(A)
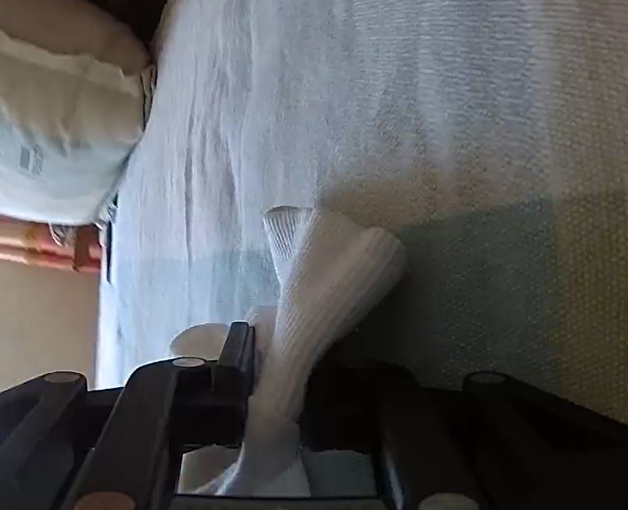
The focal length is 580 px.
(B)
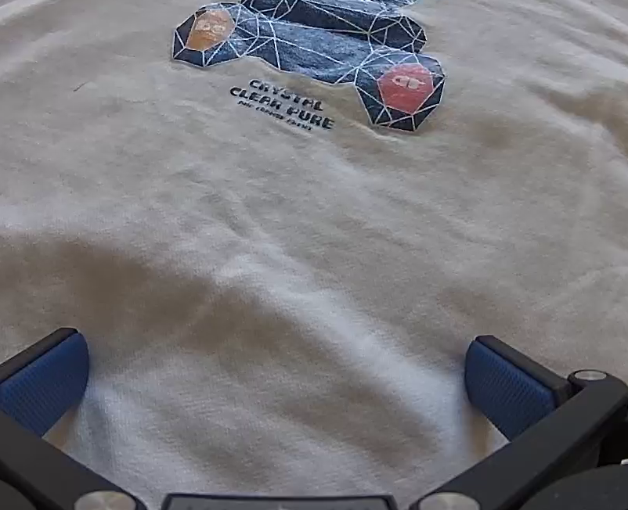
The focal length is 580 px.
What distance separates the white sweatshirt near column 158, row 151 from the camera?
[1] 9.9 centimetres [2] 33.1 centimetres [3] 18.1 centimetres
3
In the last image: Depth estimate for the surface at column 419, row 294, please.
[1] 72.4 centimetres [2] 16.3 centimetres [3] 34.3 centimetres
2
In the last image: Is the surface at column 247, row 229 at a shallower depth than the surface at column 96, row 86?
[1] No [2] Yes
2
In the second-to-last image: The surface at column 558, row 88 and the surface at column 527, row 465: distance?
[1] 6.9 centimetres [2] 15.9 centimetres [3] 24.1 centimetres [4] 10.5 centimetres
1
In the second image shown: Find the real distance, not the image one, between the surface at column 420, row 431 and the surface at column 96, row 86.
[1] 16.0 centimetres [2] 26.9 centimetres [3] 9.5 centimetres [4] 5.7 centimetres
1
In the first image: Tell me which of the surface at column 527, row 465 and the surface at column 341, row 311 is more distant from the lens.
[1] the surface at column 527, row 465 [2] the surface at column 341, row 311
2
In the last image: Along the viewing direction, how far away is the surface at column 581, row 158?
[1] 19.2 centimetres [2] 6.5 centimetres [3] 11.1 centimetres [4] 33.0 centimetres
1
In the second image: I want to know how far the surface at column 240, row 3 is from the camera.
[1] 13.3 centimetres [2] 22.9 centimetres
2
